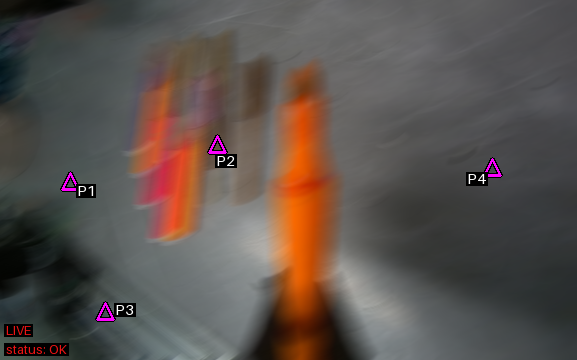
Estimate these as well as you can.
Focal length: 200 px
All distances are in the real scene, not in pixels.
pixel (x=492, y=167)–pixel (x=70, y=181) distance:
50.6cm
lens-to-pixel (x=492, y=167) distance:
15.0cm
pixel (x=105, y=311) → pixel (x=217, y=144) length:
25.9cm
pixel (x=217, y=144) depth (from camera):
21.5cm
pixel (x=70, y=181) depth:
30.0cm
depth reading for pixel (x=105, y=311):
26.1cm
